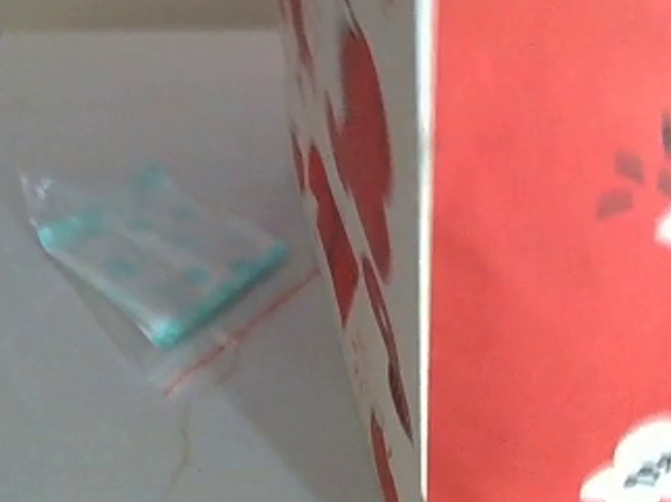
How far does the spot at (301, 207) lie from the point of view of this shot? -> About 363 mm.
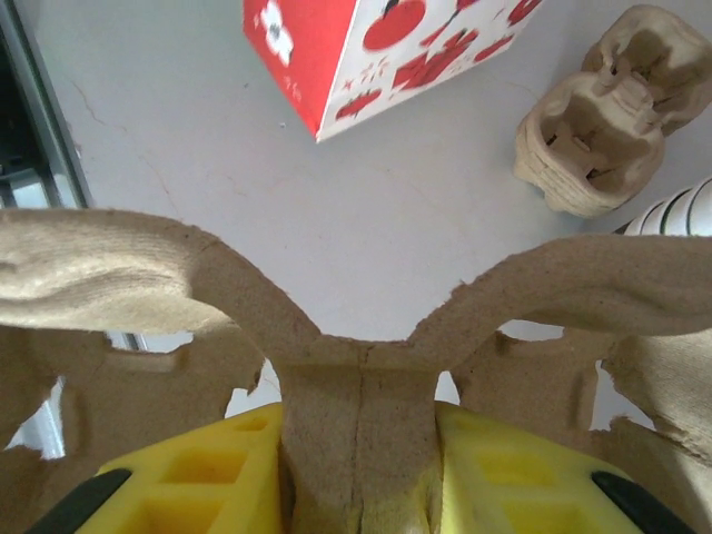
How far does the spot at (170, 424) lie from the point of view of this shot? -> About 94 mm.
